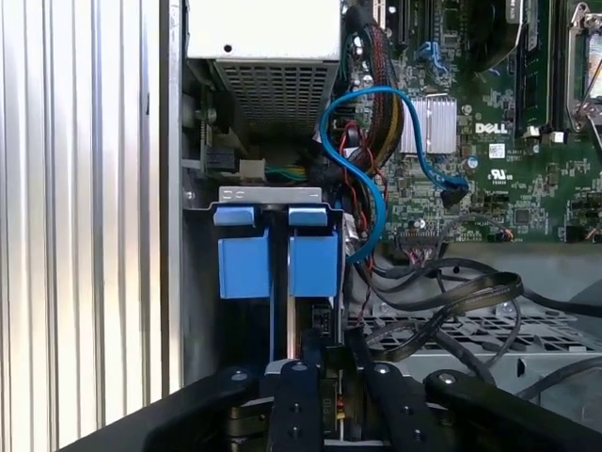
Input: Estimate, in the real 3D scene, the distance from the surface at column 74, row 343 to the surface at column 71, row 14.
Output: About 27.4 cm.
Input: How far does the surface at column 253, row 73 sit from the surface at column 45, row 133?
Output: Somewhere around 23.9 cm.
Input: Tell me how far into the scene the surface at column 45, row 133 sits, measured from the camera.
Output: 30.5 cm, roughly.
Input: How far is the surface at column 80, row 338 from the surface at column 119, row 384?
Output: Roughly 5.1 cm.
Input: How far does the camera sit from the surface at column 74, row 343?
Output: Roughly 31.0 cm from the viewpoint.
